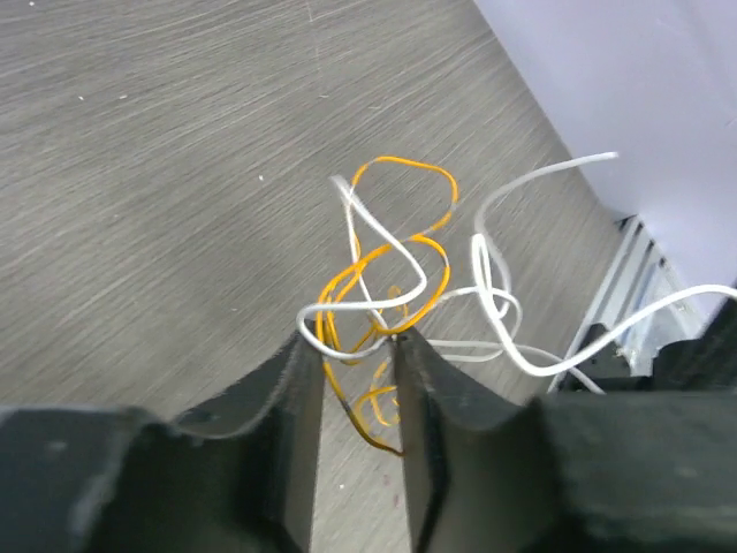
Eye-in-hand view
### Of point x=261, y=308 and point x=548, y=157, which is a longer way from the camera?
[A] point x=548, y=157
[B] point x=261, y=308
A

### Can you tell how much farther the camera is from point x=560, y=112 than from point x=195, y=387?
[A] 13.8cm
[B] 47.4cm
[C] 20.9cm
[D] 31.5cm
D

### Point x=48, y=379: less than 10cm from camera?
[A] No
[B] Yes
A

